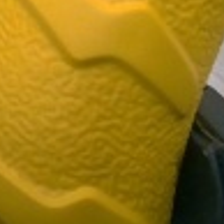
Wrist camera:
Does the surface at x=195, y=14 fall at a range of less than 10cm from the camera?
Yep
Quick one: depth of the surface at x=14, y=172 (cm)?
6.5
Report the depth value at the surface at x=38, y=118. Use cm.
6.3
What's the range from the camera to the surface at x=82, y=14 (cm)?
6.0
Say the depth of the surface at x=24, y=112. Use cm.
6.3
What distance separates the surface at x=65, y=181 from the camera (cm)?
6.5
